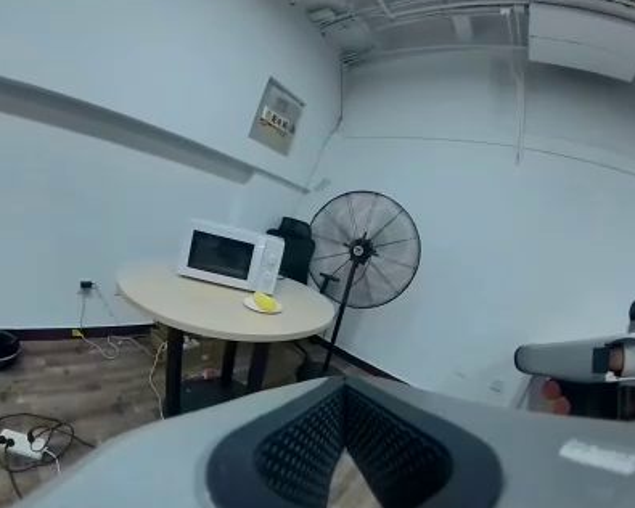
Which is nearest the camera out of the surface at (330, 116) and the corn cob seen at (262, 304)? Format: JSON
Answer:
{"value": "corn cob seen at (262, 304)"}
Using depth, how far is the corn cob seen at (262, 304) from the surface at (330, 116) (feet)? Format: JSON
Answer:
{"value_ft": 7.3}
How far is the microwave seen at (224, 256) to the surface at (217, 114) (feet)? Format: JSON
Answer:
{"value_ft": 3.9}
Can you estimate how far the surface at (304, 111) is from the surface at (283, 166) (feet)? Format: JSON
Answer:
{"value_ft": 1.9}
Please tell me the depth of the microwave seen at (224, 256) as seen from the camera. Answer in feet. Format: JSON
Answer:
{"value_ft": 3.4}
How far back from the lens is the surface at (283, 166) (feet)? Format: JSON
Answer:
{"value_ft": 7.1}
